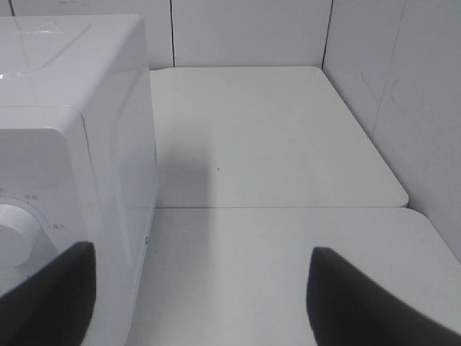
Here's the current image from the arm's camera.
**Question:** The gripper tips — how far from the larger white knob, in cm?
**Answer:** 16.4 centimeters

